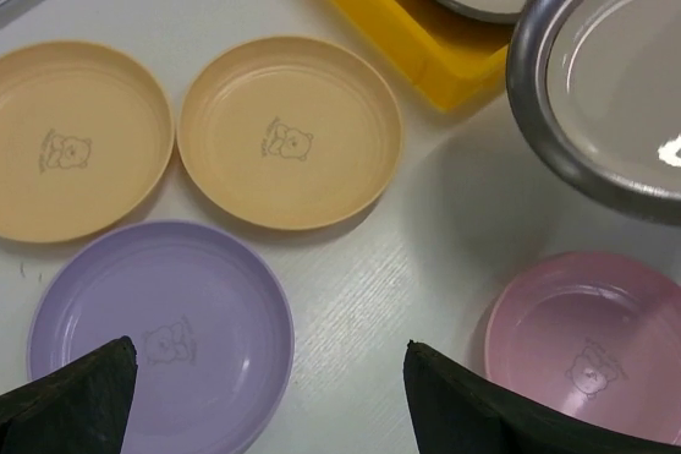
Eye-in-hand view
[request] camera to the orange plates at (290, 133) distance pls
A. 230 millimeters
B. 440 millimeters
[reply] B
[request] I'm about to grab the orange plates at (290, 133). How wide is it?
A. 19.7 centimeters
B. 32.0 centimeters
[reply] A
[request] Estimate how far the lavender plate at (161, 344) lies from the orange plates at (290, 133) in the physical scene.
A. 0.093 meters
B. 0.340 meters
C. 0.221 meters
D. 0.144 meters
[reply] C
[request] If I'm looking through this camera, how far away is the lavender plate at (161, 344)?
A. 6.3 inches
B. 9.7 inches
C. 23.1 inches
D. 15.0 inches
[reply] D
